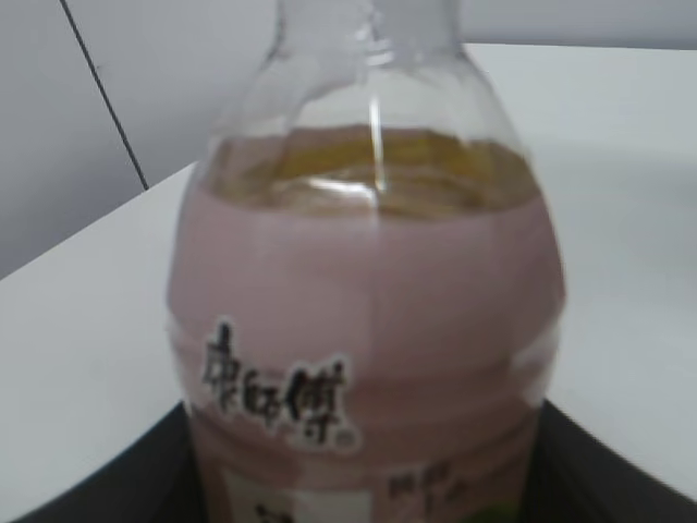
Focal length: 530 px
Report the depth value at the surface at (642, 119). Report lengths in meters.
Around 0.429 meters.
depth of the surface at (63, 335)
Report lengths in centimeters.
The camera is 34.8 centimeters from the surface at (63, 335).
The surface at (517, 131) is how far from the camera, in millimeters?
I'd estimate 452 millimeters.
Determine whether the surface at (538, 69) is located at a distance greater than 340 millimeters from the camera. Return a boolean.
true
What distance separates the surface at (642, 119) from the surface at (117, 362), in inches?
Roughly 16.6 inches in a straight line.
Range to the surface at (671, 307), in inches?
About 10.8 inches from the camera.
